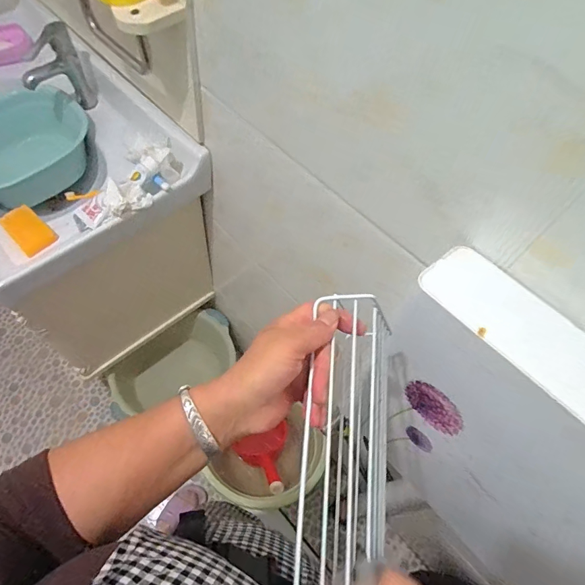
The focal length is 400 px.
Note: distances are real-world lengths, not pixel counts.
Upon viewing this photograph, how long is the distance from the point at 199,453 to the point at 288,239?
0.522 meters

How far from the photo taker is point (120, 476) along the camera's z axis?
0.262 meters

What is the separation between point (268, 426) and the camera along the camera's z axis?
31.1 centimetres

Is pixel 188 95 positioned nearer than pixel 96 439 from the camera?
No

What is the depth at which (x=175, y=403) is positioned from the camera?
11.33 inches

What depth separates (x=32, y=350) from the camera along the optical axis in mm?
1221

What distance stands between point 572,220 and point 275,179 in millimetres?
440

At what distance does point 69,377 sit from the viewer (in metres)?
1.183

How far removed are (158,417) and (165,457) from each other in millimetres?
30

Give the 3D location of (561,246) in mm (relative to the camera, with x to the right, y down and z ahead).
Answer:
(227, -37, 392)

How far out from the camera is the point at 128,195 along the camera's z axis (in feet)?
2.276

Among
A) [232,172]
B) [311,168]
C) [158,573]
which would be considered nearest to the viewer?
[158,573]

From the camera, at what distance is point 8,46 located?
3.223 ft

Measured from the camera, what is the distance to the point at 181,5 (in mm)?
580

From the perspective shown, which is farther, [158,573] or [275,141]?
[275,141]

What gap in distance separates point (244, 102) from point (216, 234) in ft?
1.175

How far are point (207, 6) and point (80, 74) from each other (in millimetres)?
460

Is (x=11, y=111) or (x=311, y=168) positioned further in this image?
(x=11, y=111)

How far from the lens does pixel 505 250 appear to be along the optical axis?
43.1cm

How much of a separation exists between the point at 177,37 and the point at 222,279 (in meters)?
0.641

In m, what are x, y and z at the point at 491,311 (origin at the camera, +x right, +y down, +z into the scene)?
(0.186, 0.022, 0.420)

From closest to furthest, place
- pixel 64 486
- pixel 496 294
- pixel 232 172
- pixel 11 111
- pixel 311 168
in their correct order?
pixel 64 486 → pixel 496 294 → pixel 311 168 → pixel 232 172 → pixel 11 111

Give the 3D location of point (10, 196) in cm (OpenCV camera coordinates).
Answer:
(-59.3, -20.0, 78.3)
